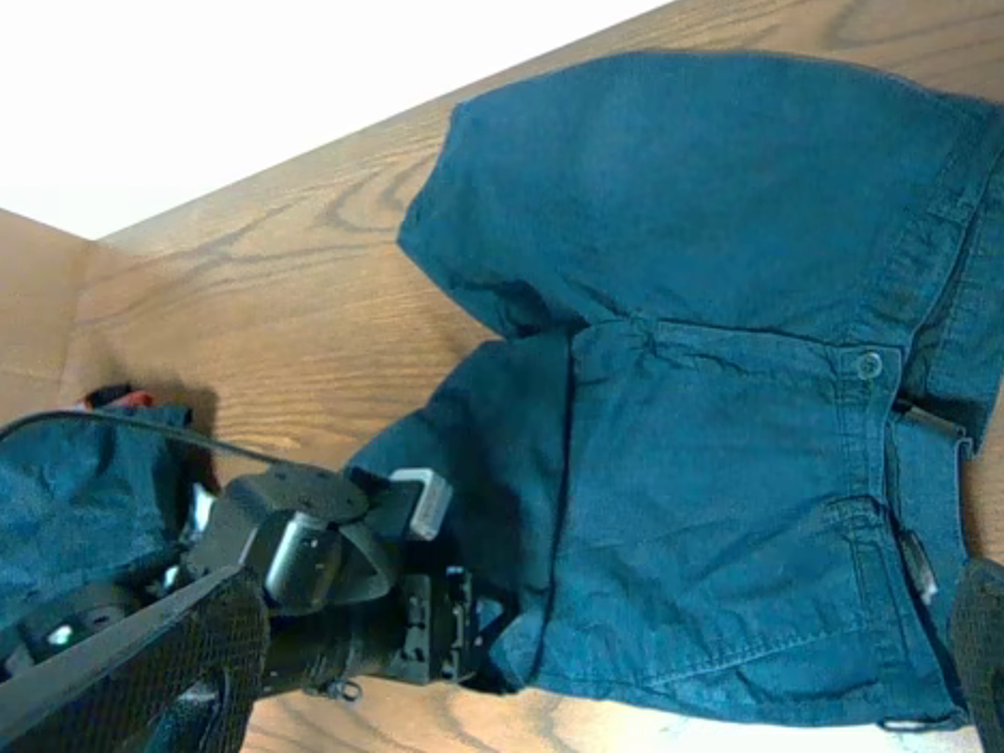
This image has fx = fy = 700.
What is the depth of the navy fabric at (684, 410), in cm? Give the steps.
Actual size ≈ 46.8 cm
Opposite edges: (640, 701), (738, 54)
Apparent size = √((738 - 640)² + (701 - 54)²) = 654 px
Depth = focal length × actual size / apparent size = 700 × 46.8 / 654 = 50.1 cm
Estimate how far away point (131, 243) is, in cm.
94.8
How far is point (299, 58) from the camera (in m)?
0.664
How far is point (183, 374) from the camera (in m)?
0.815
